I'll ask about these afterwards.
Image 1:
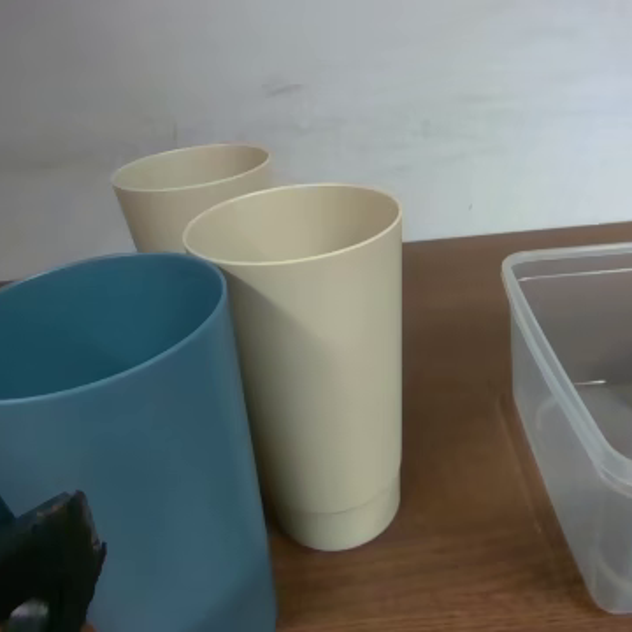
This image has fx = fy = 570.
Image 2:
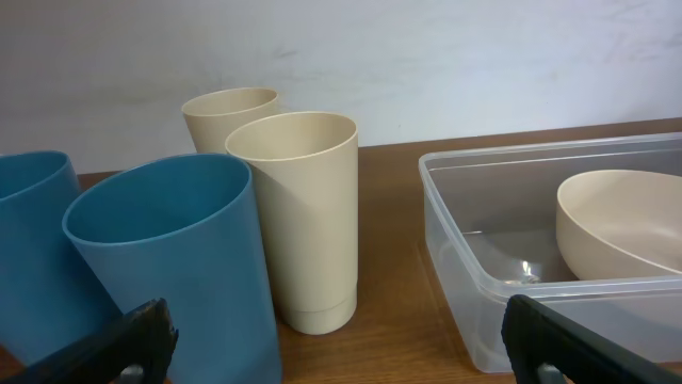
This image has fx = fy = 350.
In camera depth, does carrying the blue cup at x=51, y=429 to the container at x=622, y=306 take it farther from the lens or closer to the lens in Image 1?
farther
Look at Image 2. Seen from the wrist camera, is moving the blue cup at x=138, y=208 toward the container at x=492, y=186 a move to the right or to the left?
right
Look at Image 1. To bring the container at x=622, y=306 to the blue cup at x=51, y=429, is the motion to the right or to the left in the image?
left
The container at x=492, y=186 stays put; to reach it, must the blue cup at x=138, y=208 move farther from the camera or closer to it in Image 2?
farther
